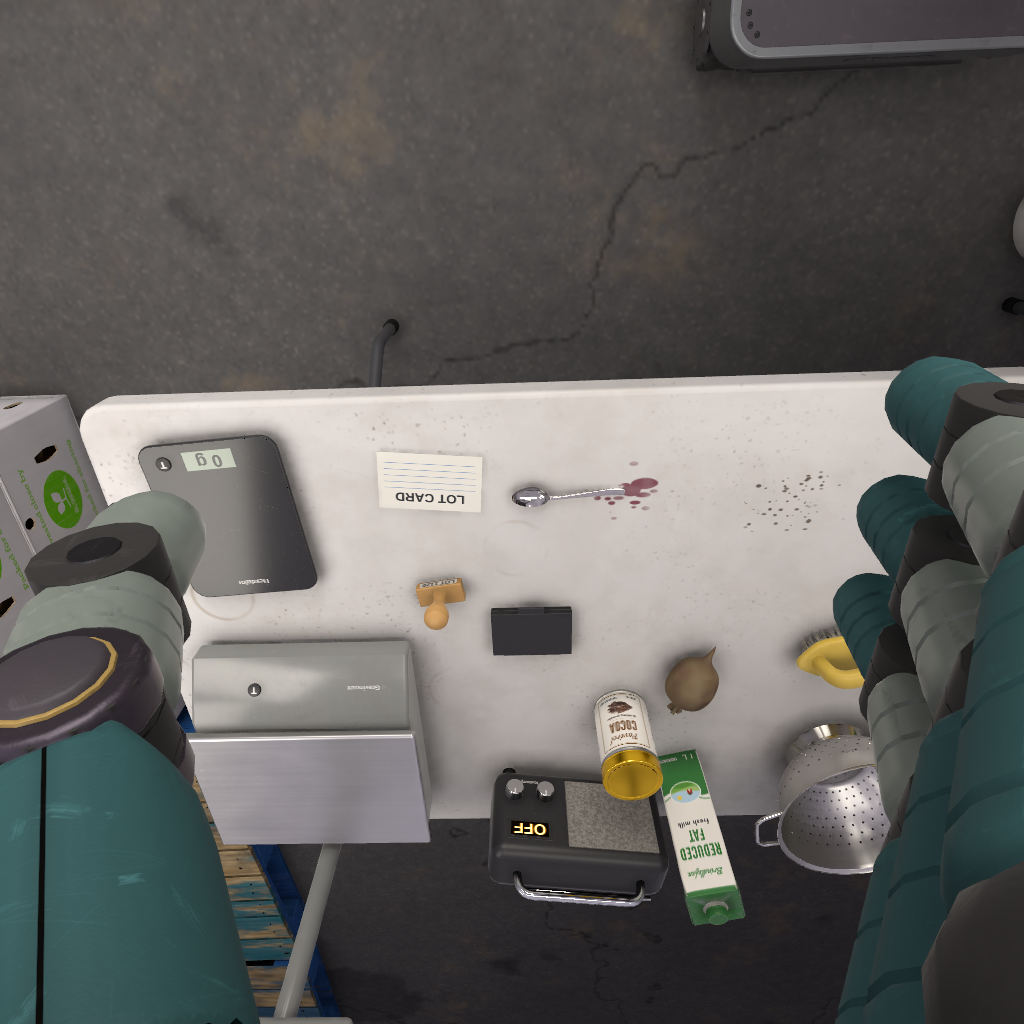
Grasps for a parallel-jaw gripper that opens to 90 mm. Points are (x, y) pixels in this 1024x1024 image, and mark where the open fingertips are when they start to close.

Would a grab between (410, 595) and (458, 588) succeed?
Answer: No

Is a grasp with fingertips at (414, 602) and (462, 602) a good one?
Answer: Yes

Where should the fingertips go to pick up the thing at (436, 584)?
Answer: [[414, 611], [462, 606]]

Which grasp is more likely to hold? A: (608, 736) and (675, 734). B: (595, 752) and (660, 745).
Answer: B

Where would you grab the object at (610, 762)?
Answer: [[597, 765], [662, 757]]

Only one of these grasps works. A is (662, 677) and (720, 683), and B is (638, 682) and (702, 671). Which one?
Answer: A

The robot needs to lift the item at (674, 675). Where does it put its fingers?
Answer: [[659, 689], [722, 674]]

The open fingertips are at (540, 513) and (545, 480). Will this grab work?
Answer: Yes

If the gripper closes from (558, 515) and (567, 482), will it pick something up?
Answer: No

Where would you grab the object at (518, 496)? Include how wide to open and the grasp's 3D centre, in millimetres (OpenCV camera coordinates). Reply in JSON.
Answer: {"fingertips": [[503, 488], [556, 505]], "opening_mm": 70, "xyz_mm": [23, -18, 785]}

